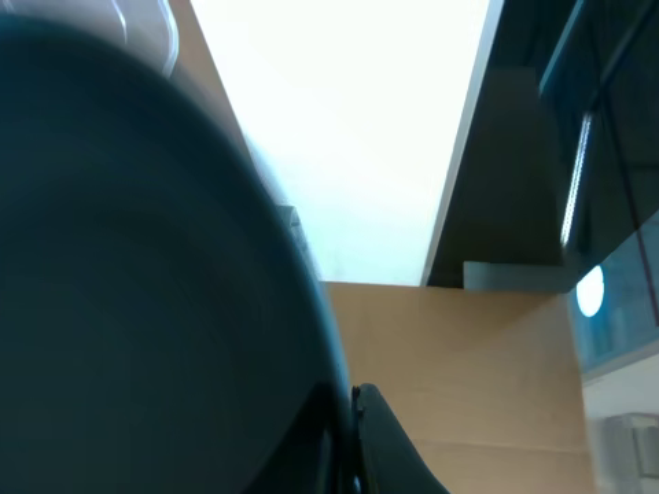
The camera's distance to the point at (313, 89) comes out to 652 mm.
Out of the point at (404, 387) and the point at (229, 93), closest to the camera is the point at (229, 93).
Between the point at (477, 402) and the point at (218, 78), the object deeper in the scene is the point at (477, 402).
